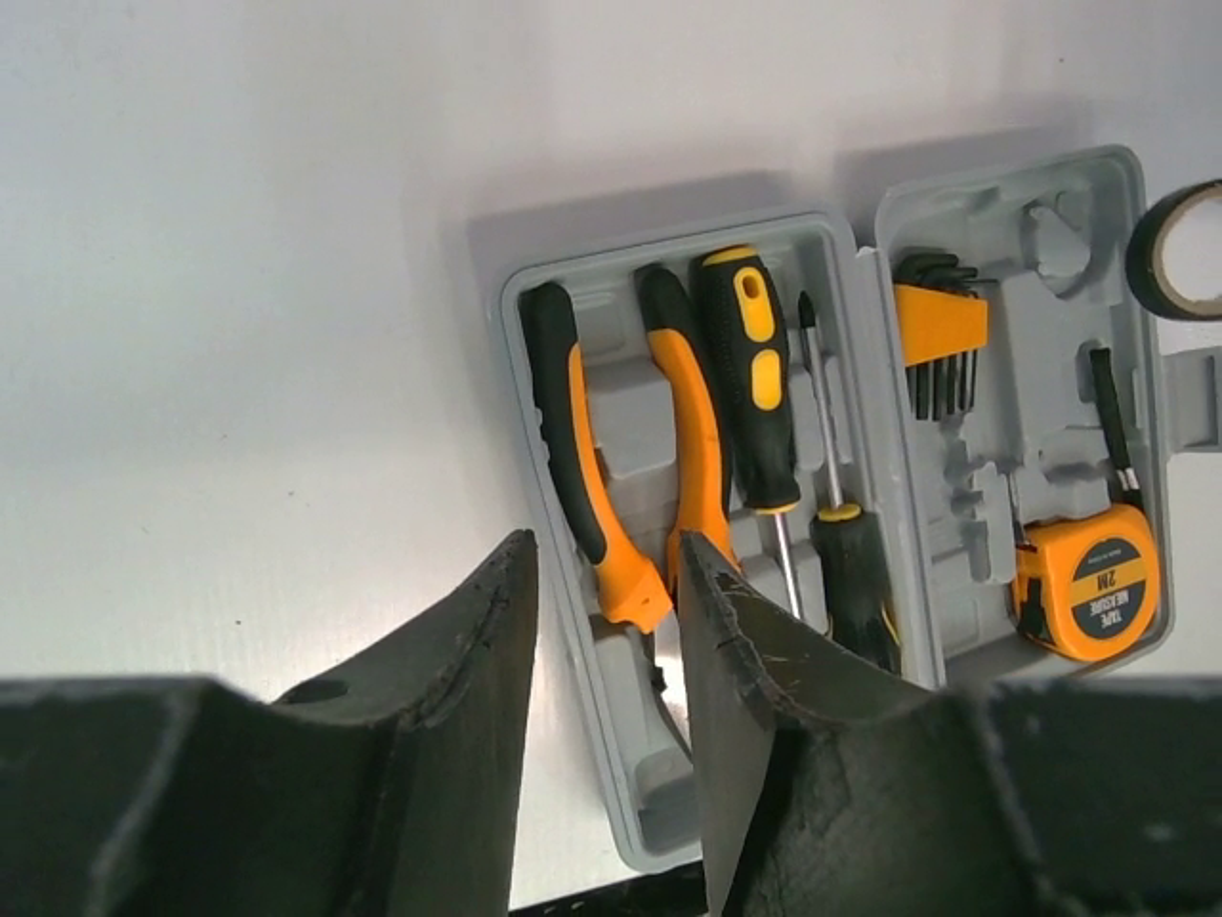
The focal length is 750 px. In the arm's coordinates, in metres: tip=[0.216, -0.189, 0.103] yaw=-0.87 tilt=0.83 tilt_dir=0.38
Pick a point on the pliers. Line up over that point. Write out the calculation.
Pliers: at (575, 459)
Where the gripper would land: (530, 502)
Offset right in the picture ≈ 0.012 m
Offset up in the picture ≈ 0.012 m
Picture right, in the arm's axes = (cos(yaw), sin(yaw)) = (cos(-0.87), sin(-0.87)) = (0.645, -0.764)
Picture up, in the arm's axes = (-sin(yaw), cos(yaw)) = (0.764, 0.645)
Move = offset right * picture right + offset up * picture up = 0.012 * (0.645, -0.764) + 0.012 * (0.764, 0.645) = (0.017, -0.001) m
Target = tip + move = (0.216, -0.189) + (0.017, -0.001) = (0.233, -0.190) m
Length of the move = sqrt(0.017^2 + (-0.001)^2) = 0.017 m
Already lined up (within 0.02 m)? 0.017 < 0.02, so yes
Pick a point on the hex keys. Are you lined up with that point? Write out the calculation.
Hex keys: at (936, 325)
Where the gripper would land: (530, 502)
Offset right in the picture ≈ 0.148 m
Offset up in the picture ≈ 0.053 m
Picture right, in the arm's axes = (cos(yaw), sin(yaw)) = (cos(-0.87), sin(-0.87)) = (0.645, -0.764)
Picture up, in the arm's axes = (-sin(yaw), cos(yaw)) = (0.764, 0.645)
Move = offset right * picture right + offset up * picture up = 0.148 * (0.645, -0.764) + 0.053 * (0.764, 0.645) = (0.136, -0.079) m
Target = tip + move = (0.216, -0.189) + (0.136, -0.079) = (0.352, -0.268) m
Length of the move = sqrt(0.136^2 + (-0.079)^2) = 0.157 m
Lined up (within 0.02 m)? 0.157 >= 0.02, so no
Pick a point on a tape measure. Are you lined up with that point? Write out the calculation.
Tape measure: at (1093, 583)
Where the gripper would land: (530, 502)
Offset right in the picture ≈ 0.218 m
Offset up in the picture ≈ -0.044 m
Picture right, in the arm's axes = (cos(yaw), sin(yaw)) = (cos(-0.87), sin(-0.87)) = (0.645, -0.764)
Picture up, in the arm's axes = (-sin(yaw), cos(yaw)) = (0.764, 0.645)
Move = offset right * picture right + offset up * picture up = 0.218 * (0.645, -0.764) + (-0.044) * (0.764, 0.645) = (0.107, -0.195) m
Target = tip + move = (0.216, -0.189) + (0.107, -0.195) = (0.323, -0.384) m
Length of the move = sqrt(0.107^2 + (-0.195)^2) = 0.222 m
Lined up (within 0.02 m)? 0.222 >= 0.02, so no
